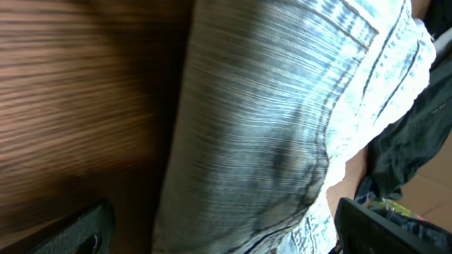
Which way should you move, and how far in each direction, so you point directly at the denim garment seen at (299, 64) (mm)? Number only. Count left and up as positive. (-25, 58)
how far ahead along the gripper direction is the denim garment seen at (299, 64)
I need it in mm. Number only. 7
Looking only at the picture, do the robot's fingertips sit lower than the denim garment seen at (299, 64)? yes
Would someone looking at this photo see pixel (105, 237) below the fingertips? yes
